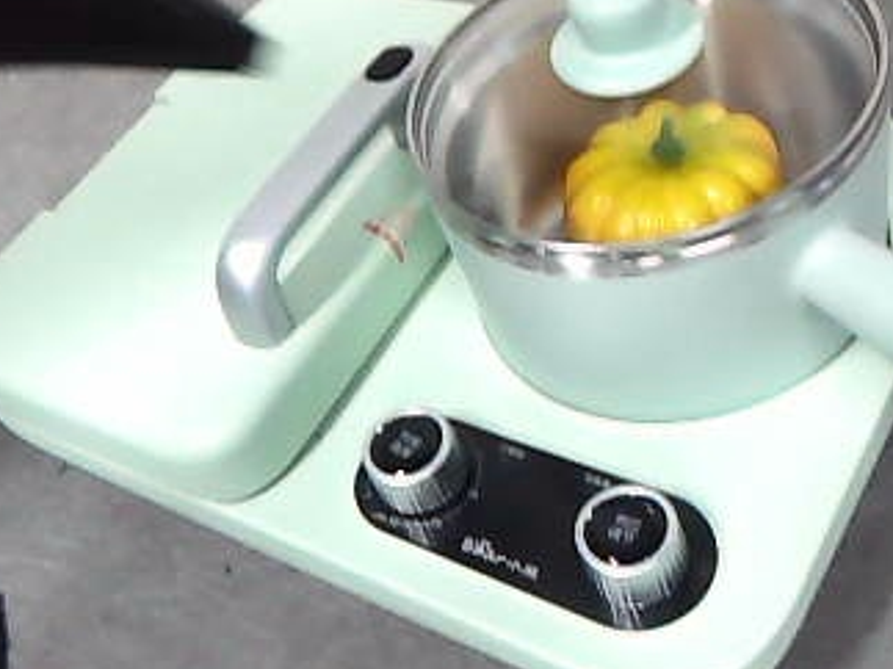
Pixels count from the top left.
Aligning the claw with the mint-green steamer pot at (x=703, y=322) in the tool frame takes 74 mm to the right and 67 mm down.
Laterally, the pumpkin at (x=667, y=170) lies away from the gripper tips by 70 mm to the right.
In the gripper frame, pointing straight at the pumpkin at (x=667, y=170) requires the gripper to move down.
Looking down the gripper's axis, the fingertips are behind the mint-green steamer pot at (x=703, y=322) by 258 mm.
